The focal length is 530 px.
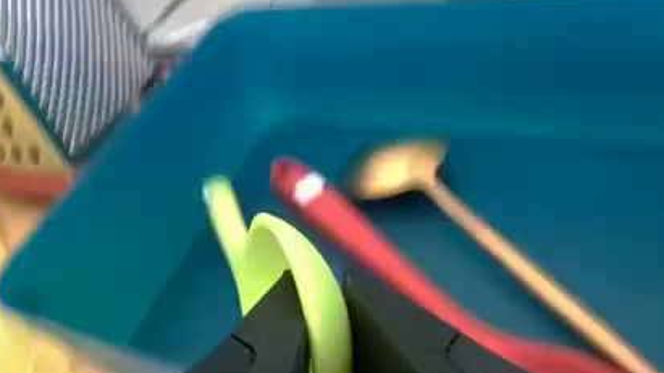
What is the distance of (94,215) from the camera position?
20.9 cm

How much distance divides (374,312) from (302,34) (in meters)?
0.206

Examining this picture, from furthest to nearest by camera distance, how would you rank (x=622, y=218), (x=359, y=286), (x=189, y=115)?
(x=189, y=115) → (x=622, y=218) → (x=359, y=286)

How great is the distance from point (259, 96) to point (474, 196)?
0.129 meters

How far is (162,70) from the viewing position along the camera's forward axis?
328mm

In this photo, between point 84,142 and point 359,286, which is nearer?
point 359,286

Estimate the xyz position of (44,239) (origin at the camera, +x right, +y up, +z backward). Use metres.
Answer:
(-0.111, -0.021, -0.189)

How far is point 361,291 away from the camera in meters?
0.092

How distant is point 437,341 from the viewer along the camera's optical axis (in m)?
0.073

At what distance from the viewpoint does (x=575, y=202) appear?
22.5 centimetres

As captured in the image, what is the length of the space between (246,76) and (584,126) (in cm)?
16.6

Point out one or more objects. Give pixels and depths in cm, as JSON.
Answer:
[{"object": "blue tray", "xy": [656, 84], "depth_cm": 22.0}]

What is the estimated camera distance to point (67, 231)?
0.197 metres

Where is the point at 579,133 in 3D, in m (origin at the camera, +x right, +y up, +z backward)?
(0.108, 0.023, -0.244)

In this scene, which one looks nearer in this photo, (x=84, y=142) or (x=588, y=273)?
(x=588, y=273)

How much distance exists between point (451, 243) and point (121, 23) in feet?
0.724

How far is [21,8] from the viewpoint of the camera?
0.238 meters

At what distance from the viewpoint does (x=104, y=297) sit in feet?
0.690
